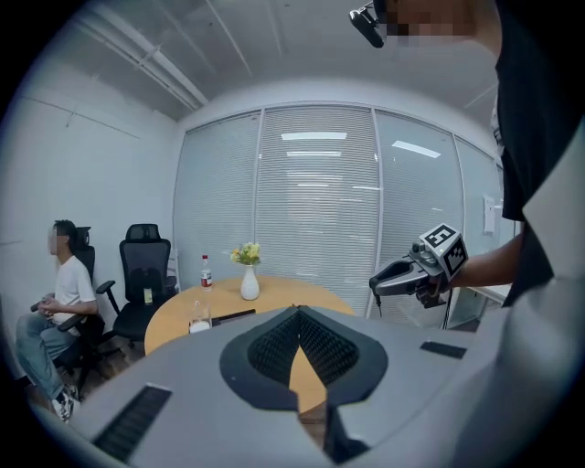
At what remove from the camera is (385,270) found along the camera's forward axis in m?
0.258

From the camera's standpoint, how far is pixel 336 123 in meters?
1.050

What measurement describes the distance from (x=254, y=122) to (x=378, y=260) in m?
1.790

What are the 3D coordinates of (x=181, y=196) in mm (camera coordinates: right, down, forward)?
(-1341, -460, 1347)

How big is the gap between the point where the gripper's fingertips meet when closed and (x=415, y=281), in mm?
226

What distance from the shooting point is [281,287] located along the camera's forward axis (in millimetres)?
925

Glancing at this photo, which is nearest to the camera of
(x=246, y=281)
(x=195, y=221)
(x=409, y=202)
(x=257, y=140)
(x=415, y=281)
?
(x=415, y=281)

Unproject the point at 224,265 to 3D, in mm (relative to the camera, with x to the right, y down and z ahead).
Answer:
(-706, 306, 1297)

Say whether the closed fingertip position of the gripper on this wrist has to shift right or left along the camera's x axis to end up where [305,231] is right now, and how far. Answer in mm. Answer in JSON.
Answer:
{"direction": "right", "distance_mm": 91}

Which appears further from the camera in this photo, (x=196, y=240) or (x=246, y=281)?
(x=196, y=240)

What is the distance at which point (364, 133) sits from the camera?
3.348 feet

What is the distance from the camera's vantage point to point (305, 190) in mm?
1134

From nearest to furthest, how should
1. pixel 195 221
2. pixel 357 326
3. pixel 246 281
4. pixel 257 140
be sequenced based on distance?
pixel 357 326
pixel 246 281
pixel 257 140
pixel 195 221

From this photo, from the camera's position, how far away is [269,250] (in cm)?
121.2

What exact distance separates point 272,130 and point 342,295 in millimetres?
1689

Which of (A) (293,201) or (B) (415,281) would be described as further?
(A) (293,201)

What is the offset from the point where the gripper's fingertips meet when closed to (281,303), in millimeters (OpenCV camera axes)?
(-80, 323, 610)

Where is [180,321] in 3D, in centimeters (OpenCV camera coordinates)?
(-49.8, 37.8, 44.4)

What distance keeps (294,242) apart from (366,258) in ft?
2.064

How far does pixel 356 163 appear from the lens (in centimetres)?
105.4

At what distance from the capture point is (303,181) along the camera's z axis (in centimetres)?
113.1

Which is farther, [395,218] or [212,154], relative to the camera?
[212,154]

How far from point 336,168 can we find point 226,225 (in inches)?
45.08

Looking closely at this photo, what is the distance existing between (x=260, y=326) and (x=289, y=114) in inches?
63.93

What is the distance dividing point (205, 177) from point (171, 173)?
59.7 centimetres

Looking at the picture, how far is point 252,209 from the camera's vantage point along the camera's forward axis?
1204 mm

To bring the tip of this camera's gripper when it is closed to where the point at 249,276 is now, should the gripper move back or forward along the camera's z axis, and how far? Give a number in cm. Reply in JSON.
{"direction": "forward", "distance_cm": 61.8}
